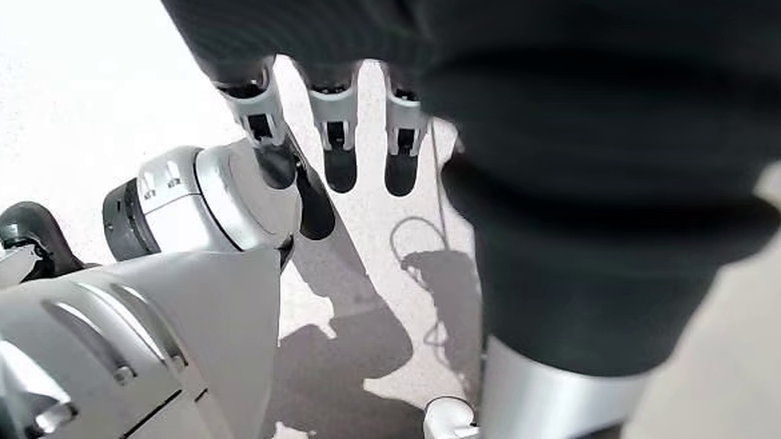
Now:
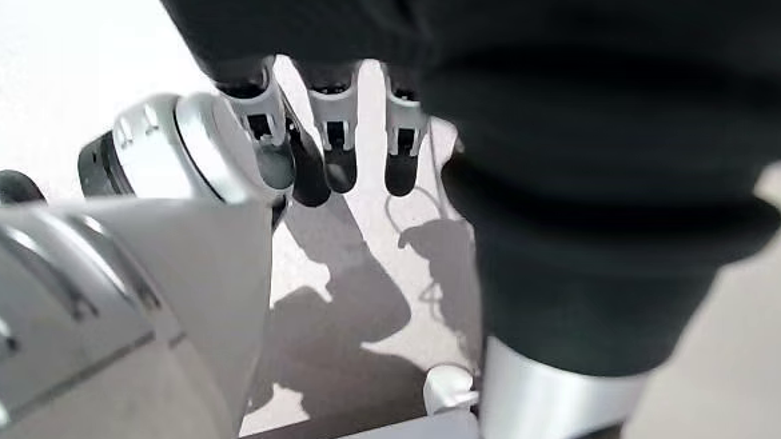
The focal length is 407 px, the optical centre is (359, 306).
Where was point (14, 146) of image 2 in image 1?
[33, 179]
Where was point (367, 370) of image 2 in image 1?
[368, 403]
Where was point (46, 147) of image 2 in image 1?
[64, 181]
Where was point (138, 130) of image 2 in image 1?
[160, 181]
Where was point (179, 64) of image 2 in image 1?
[196, 107]
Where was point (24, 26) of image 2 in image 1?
[51, 69]
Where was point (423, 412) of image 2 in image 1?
out of view
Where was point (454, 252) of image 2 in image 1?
[455, 287]
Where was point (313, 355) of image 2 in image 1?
[314, 386]
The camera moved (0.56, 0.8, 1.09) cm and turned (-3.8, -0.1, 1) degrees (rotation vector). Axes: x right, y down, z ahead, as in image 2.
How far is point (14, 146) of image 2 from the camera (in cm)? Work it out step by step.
Same point in image 1: (33, 179)
Lens distortion: too large to triangulate
Depth ≈ 54.5 cm
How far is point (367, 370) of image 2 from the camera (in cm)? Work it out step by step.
Same point in image 1: (368, 403)
Lens distortion: small
Without the rotation = (368, 403) rotated by (3.8, 0.1, -1) degrees = (370, 375)
Parallax in y = 375 - 370 = 5 px, too small to triangulate
Depth ≈ 73.7 cm
